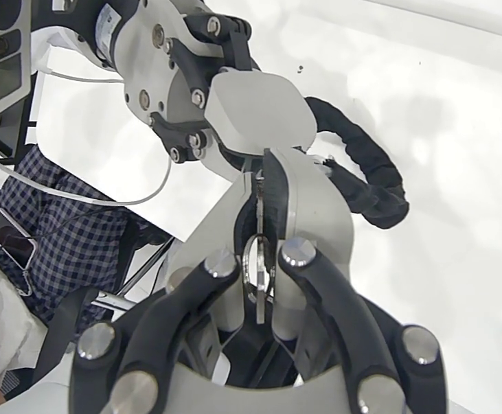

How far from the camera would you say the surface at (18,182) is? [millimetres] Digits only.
761
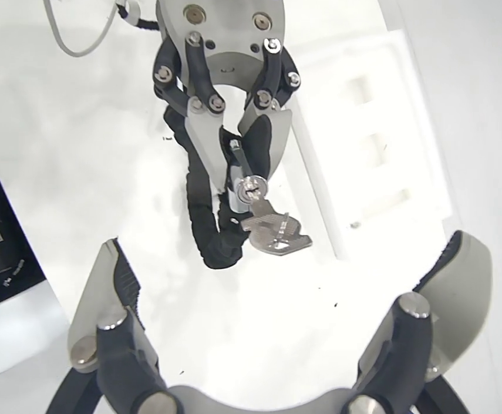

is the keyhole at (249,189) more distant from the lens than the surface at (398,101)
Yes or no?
no
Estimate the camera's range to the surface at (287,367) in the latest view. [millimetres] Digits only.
432
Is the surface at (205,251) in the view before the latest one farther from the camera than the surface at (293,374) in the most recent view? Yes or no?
no
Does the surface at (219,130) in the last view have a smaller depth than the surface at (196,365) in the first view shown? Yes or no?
no
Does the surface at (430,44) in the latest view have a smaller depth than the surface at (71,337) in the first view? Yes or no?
no
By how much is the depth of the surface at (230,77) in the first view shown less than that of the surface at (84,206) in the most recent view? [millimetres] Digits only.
236
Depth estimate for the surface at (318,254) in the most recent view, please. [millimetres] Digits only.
439
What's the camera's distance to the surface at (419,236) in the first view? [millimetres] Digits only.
365
